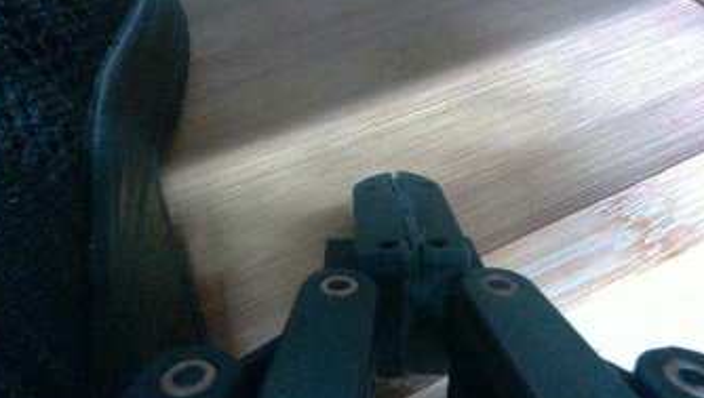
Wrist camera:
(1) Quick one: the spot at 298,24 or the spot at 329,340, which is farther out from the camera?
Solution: spot at 298,24
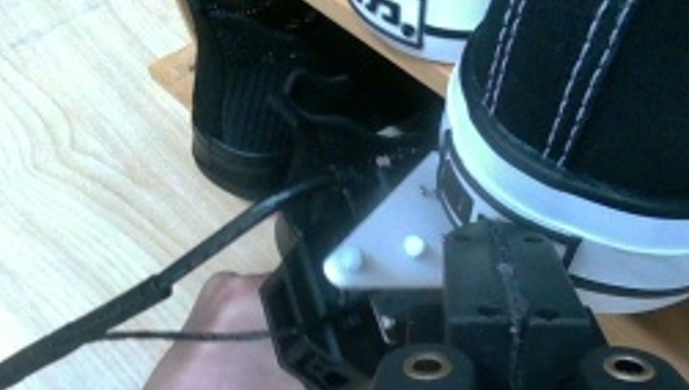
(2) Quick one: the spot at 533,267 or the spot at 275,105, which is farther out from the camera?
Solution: spot at 275,105
